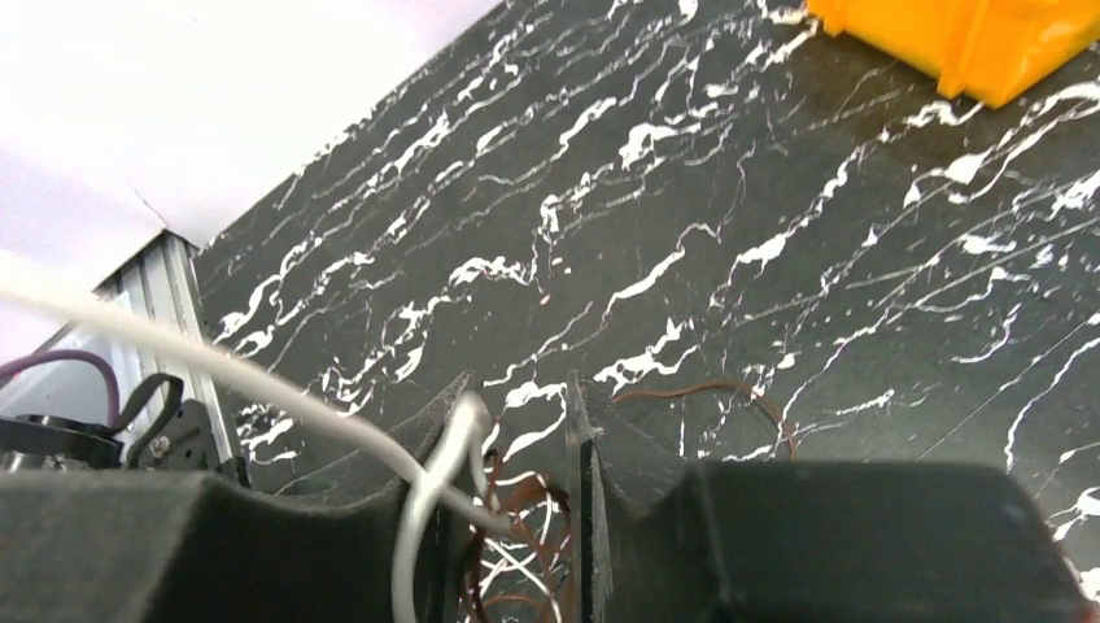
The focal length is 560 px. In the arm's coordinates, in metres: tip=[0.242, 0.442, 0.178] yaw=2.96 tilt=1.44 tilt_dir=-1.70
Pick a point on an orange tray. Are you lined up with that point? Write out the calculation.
Orange tray: at (987, 44)
Going straight down, the gripper lands at: (655, 510)
Offset right in the picture ≈ 0.203 m
Offset up in the picture ≈ 0.198 m
Picture right, in the arm's axes = (cos(yaw), sin(yaw)) = (cos(2.96), sin(2.96)) = (-0.984, 0.181)
Picture up, in the arm's axes = (-sin(yaw), cos(yaw)) = (-0.181, -0.984)
Move = offset right × picture right + offset up × picture up = 0.203 × (-0.984, 0.181) + 0.198 × (-0.181, -0.984) = (-0.236, -0.158) m
Goal = tip + move = (0.242, 0.442) + (-0.236, -0.158) = (0.006, 0.284) m
Distance to move = √((-0.236)² + (-0.158)²) = 0.284 m
Lined up (within 0.02 m)? 0.284 ≥ 0.02, so no
